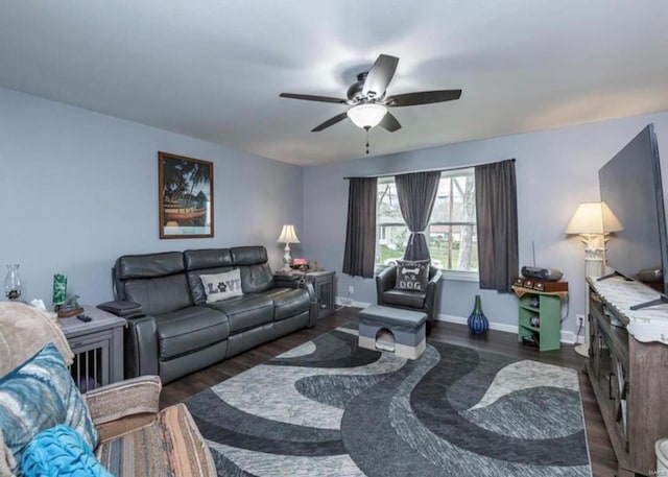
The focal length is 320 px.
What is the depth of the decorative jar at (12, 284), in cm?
232.2
